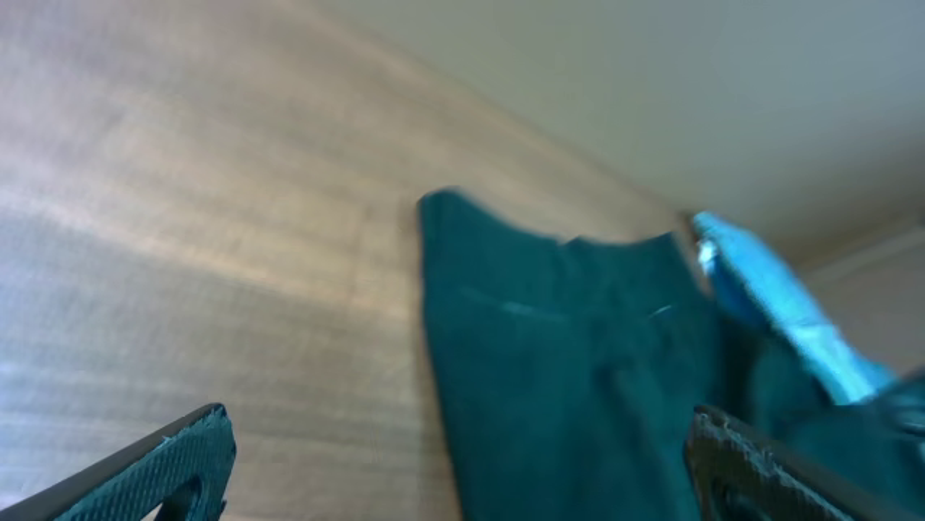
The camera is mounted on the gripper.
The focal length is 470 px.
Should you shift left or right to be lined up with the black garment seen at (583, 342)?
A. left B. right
B
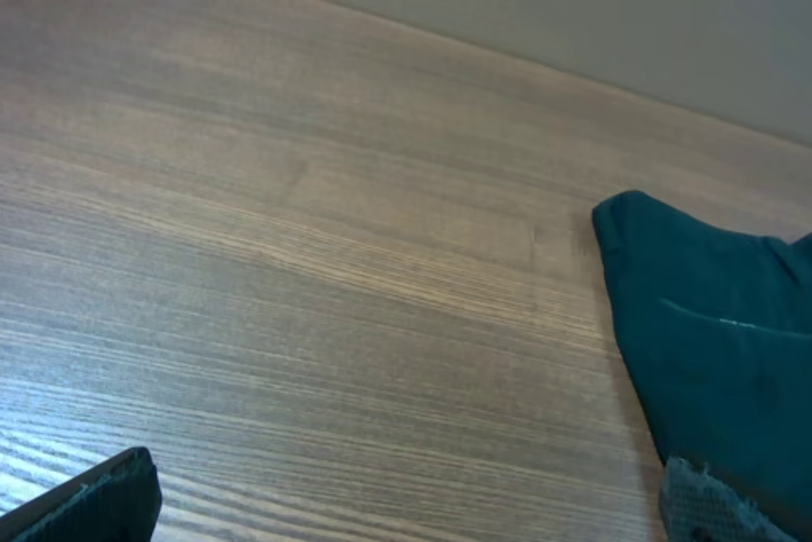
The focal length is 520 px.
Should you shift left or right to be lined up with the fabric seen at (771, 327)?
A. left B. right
B
